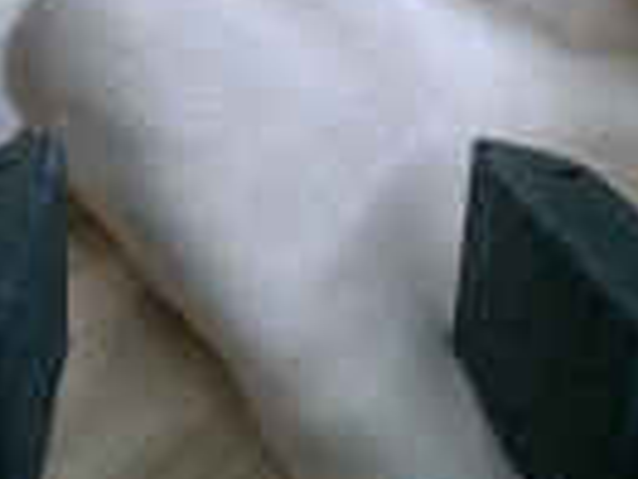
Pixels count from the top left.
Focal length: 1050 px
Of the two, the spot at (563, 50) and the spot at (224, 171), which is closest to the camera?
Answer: spot at (224, 171)
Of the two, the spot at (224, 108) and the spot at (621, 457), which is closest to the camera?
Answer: spot at (621, 457)
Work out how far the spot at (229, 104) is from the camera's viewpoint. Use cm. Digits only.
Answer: 9.8
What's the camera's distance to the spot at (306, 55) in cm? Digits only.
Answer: 10.3
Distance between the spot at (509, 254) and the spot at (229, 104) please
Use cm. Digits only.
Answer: 2.9
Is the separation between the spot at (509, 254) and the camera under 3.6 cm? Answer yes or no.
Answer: no
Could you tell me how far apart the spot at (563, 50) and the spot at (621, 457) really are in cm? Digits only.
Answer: 5.9
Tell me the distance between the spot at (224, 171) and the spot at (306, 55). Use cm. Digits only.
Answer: 1.5
